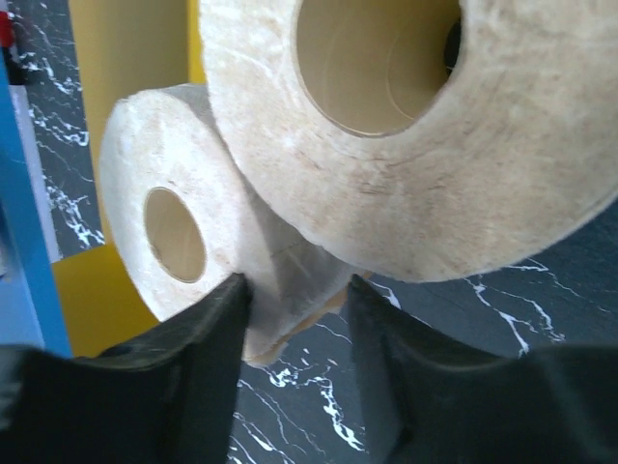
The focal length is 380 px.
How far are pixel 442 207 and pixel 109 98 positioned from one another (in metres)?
0.335

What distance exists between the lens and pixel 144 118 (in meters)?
0.139

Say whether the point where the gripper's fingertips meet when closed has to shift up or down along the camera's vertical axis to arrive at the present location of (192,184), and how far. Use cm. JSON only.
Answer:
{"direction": "up", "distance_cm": 3.7}

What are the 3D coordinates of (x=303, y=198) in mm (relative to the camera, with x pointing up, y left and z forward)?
(10, 0, 106)

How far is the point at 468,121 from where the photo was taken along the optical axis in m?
0.074

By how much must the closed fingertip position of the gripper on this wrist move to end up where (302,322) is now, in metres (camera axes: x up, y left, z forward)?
(-0.016, -0.002, 0.003)

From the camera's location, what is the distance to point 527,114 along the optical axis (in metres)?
0.069

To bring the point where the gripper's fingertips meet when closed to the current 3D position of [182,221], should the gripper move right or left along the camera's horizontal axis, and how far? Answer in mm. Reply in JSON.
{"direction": "left", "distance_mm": 49}

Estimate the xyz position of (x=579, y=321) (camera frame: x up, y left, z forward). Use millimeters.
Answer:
(-39, -125, 169)

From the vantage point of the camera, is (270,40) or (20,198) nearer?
(270,40)

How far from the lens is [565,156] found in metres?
0.067

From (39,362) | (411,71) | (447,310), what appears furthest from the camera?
(447,310)

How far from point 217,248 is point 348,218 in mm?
58

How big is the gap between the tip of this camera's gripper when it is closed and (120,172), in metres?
0.090

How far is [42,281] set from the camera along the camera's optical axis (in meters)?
0.178

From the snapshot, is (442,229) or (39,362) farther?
(442,229)

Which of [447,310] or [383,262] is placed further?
[447,310]

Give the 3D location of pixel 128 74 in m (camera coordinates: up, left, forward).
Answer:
(0.126, 0.137, 0.297)

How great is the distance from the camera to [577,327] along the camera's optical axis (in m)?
0.170

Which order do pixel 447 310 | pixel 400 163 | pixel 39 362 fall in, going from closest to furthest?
1. pixel 39 362
2. pixel 400 163
3. pixel 447 310

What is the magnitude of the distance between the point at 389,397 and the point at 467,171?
0.159 feet

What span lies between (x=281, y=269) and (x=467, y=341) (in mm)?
133

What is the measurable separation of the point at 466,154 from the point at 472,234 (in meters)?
0.017

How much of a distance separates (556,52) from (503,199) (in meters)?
0.027

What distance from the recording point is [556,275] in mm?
168

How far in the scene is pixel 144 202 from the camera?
0.521 ft

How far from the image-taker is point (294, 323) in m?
0.142
